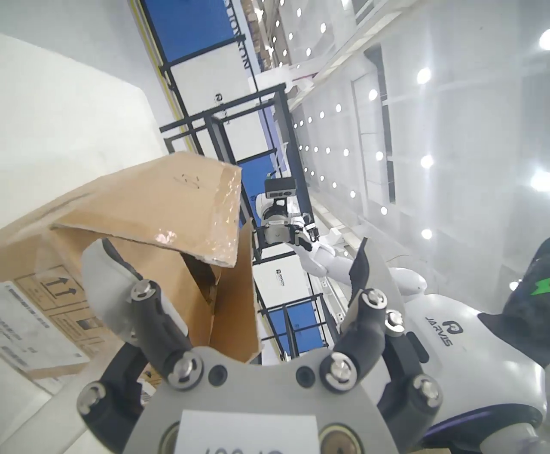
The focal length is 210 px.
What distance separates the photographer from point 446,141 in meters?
3.453

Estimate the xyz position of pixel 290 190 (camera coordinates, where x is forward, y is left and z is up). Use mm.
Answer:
(421, -56, 82)

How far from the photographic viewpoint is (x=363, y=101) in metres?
4.510

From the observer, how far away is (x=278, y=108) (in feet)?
3.059

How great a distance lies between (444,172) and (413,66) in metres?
2.009

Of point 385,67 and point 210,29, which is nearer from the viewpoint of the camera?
point 210,29

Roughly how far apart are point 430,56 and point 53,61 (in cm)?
506.0

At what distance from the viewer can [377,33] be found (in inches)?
145.00

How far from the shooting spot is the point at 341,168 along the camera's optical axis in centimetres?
578.7

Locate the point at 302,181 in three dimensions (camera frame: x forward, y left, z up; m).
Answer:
(1.020, -0.198, 0.243)

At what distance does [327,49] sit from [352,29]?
2.259 ft

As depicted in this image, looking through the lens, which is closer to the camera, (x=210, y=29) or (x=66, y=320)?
(x=66, y=320)

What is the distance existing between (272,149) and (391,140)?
3.054 metres

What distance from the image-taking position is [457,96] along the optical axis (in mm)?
3077

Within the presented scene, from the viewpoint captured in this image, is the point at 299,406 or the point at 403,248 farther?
the point at 403,248

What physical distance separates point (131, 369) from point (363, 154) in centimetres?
588.2

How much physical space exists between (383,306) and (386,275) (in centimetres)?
2.7

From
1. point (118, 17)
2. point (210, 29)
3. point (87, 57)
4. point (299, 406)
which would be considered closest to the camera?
point (299, 406)

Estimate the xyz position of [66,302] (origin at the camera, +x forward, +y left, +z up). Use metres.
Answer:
(0.143, 0.145, -0.053)

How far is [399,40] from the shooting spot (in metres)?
3.481

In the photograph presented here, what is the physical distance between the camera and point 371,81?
4.201 metres

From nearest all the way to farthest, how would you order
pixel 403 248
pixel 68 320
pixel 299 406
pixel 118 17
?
pixel 299 406
pixel 68 320
pixel 118 17
pixel 403 248

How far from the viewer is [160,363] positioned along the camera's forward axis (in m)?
0.063
